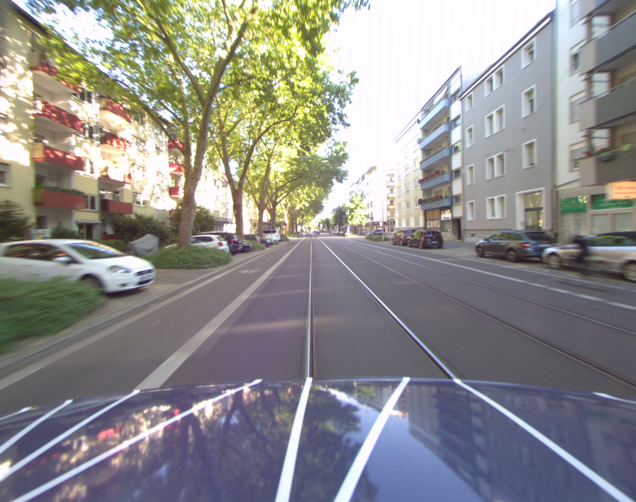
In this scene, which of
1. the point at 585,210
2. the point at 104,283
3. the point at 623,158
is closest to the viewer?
the point at 104,283

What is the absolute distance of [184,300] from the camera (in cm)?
756

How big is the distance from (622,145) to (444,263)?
10.7 m

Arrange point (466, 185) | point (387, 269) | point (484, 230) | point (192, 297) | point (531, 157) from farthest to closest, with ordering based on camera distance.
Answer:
point (466, 185) > point (484, 230) > point (531, 157) > point (387, 269) > point (192, 297)

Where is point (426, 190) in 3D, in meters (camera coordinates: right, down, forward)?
(14.39, -8.05, 38.17)

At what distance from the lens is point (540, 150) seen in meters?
18.6

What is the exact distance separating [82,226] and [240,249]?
1259cm

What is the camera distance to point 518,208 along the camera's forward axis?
21.0 meters

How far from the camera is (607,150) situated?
14.2 meters

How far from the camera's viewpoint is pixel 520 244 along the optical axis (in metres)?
12.8

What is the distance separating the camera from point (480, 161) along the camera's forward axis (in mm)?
25114

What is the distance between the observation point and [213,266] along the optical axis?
42.6 ft

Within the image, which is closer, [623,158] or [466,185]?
[623,158]

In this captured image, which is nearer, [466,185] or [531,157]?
[531,157]

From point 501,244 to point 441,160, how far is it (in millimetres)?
22470

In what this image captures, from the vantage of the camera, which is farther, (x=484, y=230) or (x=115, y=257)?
(x=484, y=230)

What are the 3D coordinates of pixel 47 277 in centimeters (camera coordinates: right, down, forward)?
(-644, 61, 671)

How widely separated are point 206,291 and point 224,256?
6.26 m

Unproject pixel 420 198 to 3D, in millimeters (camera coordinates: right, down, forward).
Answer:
(13622, -7041, 38301)

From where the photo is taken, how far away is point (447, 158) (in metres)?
32.5

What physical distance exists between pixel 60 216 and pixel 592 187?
109 feet

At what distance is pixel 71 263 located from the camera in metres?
6.80

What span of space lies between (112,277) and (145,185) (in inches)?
1034
